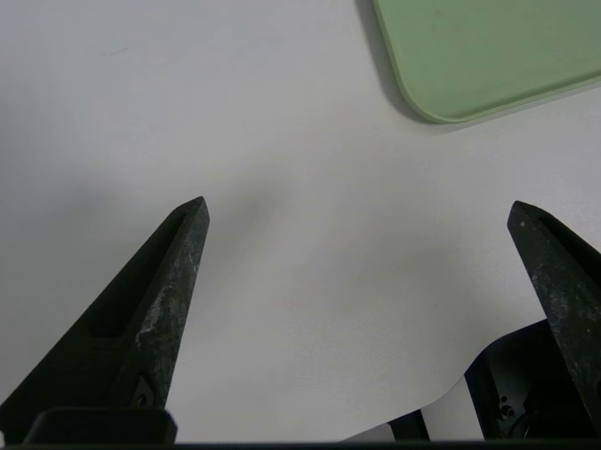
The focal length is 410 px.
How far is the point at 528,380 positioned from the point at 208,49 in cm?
40.6

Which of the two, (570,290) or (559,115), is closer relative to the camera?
(570,290)

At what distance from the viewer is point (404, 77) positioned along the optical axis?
0.239 metres

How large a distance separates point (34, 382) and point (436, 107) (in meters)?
0.241

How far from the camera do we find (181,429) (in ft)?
0.776

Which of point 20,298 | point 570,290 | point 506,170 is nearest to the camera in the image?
point 570,290

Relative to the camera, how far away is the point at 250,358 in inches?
9.46

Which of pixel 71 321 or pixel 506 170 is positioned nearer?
pixel 71 321

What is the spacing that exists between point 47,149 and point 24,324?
9.7 cm

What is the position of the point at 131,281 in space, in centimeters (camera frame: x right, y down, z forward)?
(-3.7, 1.3, 9.2)

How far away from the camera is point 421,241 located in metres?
0.249

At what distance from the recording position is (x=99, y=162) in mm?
233

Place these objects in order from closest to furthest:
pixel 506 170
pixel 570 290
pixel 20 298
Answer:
pixel 570 290
pixel 20 298
pixel 506 170

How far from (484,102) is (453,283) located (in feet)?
0.385

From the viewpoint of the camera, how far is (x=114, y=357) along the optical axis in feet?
0.240

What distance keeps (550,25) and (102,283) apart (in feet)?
1.057

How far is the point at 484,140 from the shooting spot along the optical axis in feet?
0.828

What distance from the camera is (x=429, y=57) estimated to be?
24.7cm

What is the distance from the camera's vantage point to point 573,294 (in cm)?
8.7

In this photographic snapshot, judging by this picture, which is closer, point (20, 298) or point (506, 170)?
point (20, 298)

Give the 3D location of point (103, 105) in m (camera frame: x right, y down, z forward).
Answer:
(-0.110, -0.067, 0.233)

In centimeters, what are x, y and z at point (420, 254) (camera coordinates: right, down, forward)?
(7.6, 1.8, 24.9)

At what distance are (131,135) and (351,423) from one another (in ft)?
0.704
